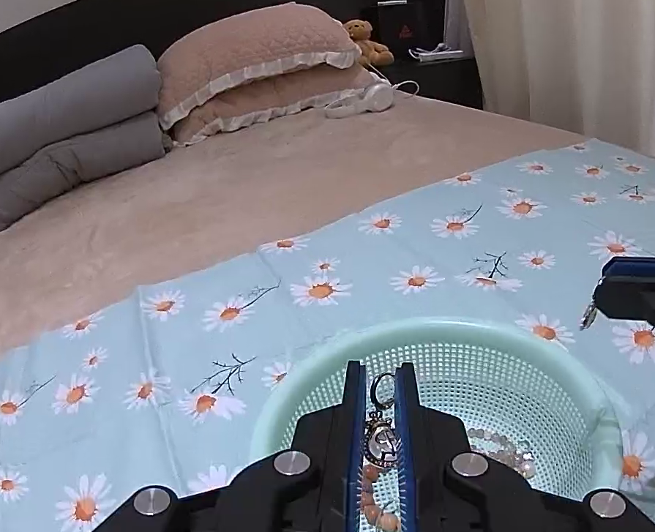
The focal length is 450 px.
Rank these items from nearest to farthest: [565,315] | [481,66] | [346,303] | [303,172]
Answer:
[565,315] → [346,303] → [303,172] → [481,66]

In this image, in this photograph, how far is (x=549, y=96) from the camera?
4.488 feet

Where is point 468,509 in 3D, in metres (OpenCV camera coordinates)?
(0.024, 0.044, 0.069)

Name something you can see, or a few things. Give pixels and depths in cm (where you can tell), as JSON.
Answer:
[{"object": "keyring charm", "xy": [381, 435]}, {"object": "pale green perforated basket", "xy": [567, 374], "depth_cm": 24.5}]

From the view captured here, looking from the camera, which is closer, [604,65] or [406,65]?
[604,65]

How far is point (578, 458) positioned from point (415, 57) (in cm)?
172.3

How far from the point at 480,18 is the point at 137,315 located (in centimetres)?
157.1

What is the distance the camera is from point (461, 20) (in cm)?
167.3

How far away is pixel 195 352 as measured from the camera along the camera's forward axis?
0.427 metres

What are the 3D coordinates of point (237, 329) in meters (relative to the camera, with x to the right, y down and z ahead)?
(-0.092, 0.064, 0.448)

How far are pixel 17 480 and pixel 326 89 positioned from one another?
1.290 m

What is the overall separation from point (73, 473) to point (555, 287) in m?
0.493

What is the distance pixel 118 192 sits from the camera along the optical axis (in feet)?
3.262

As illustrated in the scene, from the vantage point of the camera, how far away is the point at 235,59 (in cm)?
122.1

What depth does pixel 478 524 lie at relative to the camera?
6.5cm

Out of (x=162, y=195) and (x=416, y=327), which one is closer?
(x=416, y=327)

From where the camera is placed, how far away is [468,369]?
310 millimetres

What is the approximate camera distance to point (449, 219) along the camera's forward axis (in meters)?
0.574
